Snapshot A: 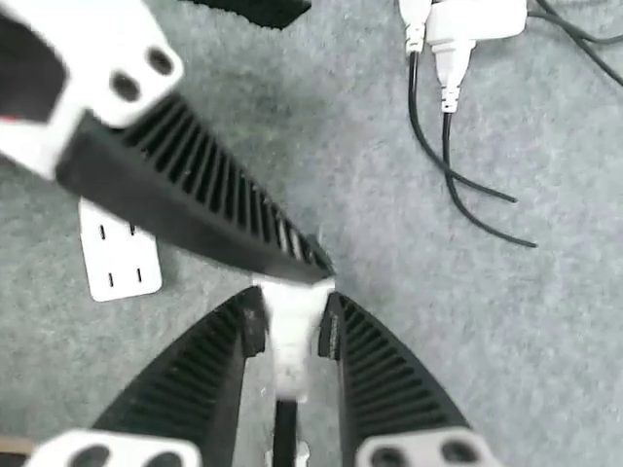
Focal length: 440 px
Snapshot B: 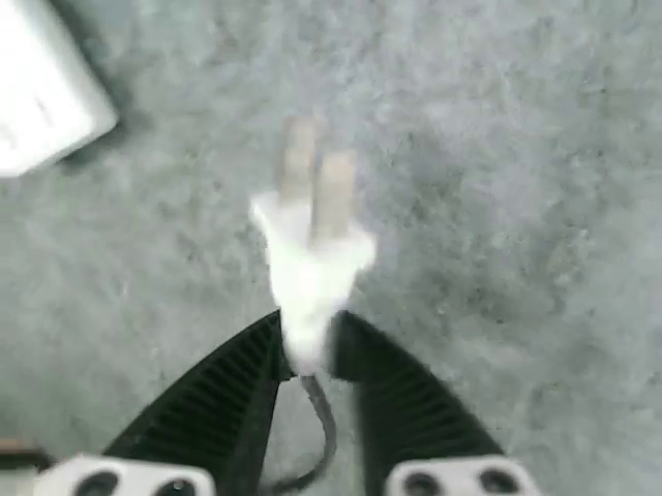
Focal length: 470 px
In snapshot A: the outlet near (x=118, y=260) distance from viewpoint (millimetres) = 209
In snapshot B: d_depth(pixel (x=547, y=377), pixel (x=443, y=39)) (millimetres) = 49
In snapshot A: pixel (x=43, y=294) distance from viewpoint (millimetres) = 218
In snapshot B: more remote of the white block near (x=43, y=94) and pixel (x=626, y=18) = pixel (x=626, y=18)
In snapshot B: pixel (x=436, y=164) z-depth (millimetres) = 161
